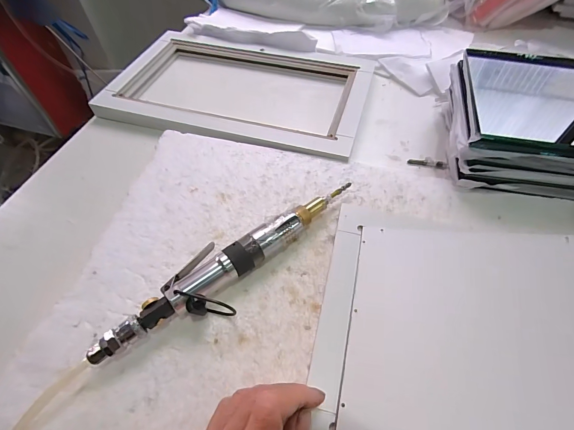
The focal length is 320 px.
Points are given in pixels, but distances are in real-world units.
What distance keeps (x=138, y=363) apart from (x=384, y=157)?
0.40 metres

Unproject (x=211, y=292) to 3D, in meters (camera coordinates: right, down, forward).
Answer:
(-0.077, 0.079, 0.326)

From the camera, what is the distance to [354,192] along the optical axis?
0.41 m

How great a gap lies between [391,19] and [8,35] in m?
1.31

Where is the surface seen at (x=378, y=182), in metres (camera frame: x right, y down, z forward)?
(0.119, -0.042, 0.417)

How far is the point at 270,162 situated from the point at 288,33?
31.0 centimetres

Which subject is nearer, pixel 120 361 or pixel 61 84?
pixel 120 361

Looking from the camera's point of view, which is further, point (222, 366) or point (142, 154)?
point (142, 154)

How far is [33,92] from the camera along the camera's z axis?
1.28 m

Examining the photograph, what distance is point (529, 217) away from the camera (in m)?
0.39

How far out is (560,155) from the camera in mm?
369

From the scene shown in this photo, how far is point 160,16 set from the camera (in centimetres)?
130.4

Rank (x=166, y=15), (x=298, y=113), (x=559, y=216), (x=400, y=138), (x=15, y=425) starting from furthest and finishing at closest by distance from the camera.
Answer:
(x=166, y=15)
(x=298, y=113)
(x=400, y=138)
(x=559, y=216)
(x=15, y=425)

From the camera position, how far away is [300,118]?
54.3cm

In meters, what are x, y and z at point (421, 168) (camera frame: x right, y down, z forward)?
(0.192, -0.066, 0.455)

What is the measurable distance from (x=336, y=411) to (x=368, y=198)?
24.0 cm

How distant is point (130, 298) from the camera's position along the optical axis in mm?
330

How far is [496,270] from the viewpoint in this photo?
335mm

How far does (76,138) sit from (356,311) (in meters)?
0.49

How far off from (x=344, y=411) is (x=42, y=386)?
0.869 ft

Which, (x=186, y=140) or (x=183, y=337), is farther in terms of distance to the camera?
(x=186, y=140)

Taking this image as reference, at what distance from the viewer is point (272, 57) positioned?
0.62 m

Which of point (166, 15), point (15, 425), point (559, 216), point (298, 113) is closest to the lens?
point (15, 425)
